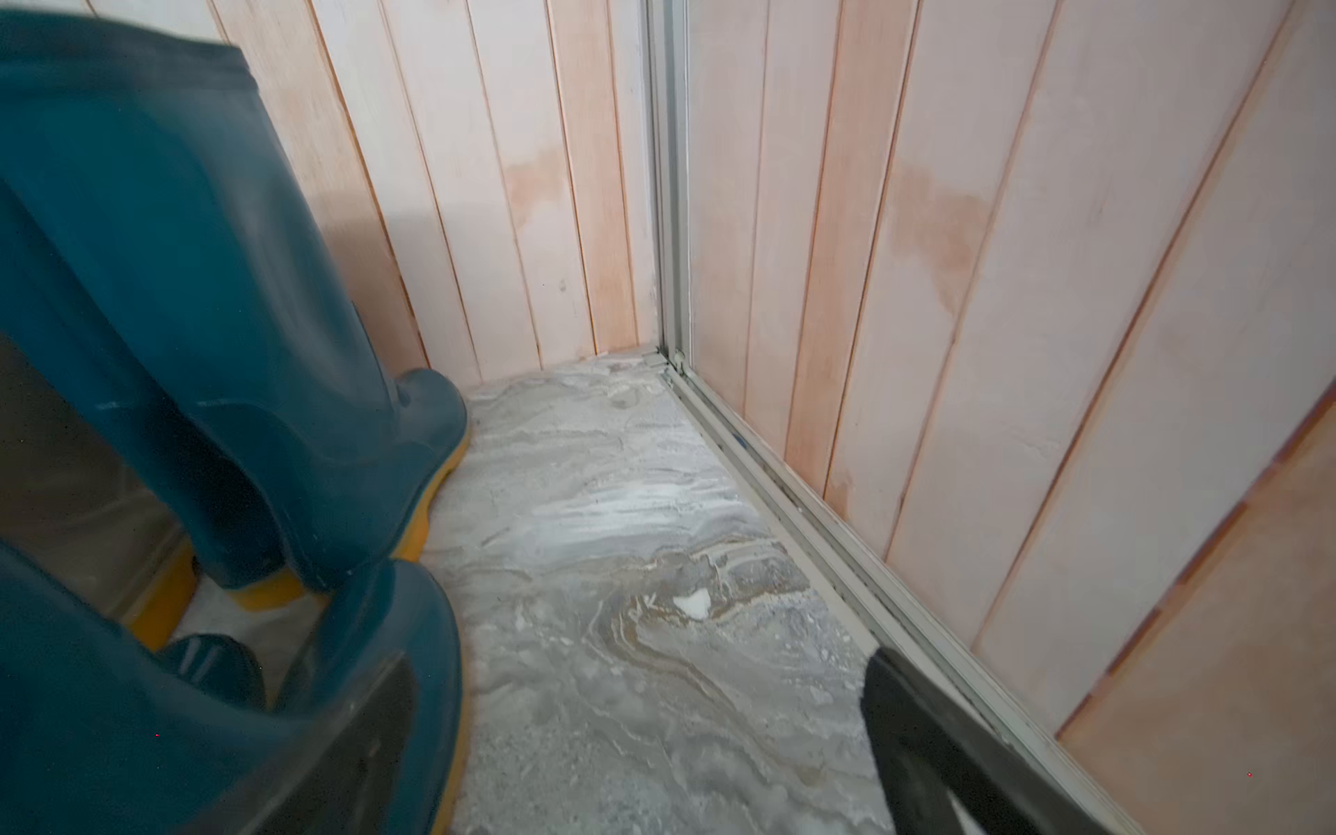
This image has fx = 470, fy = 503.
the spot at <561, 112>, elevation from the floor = 227 mm.
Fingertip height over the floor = 142 mm.
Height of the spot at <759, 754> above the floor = 0 mm.
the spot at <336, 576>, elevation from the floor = 35 mm.
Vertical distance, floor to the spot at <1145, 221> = 183 mm.
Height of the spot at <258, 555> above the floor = 41 mm.
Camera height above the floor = 236 mm.
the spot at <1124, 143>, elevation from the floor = 205 mm.
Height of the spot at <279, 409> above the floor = 134 mm.
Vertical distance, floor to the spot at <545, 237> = 125 mm.
